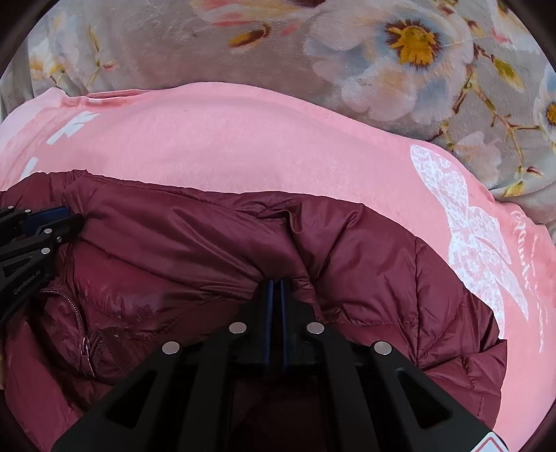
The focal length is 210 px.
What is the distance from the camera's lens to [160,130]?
17.0 cm

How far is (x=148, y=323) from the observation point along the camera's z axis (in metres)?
0.088

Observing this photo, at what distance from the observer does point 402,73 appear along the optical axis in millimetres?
175

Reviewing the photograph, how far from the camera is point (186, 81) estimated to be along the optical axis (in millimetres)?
236

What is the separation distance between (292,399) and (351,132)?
0.257 metres

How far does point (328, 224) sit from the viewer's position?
0.351 feet

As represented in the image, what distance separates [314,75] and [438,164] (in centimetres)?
20.4

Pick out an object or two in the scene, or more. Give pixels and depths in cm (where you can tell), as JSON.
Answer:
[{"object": "jacket", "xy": [208, 236], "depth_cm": 10.7}, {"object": "grey floral bedspread", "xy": [399, 62]}, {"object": "zip", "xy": [83, 344]}, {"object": "pink blanket", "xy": [243, 138], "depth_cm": 17.0}]

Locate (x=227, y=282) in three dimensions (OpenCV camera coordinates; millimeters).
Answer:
(-27, 25, 106)

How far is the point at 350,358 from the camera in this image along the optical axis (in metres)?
0.058

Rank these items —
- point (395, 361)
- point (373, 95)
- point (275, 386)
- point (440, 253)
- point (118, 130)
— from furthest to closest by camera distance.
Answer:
point (373, 95) > point (118, 130) > point (440, 253) > point (275, 386) > point (395, 361)

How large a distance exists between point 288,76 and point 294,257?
24.4cm

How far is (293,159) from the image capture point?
164 millimetres

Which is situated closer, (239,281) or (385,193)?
(239,281)

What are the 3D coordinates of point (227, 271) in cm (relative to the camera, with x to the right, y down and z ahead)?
(-2.7, 1.9, 10.7)

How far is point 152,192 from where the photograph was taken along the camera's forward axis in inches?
4.43

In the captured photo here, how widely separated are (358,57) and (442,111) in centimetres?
13.9

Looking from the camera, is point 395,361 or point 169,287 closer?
point 395,361
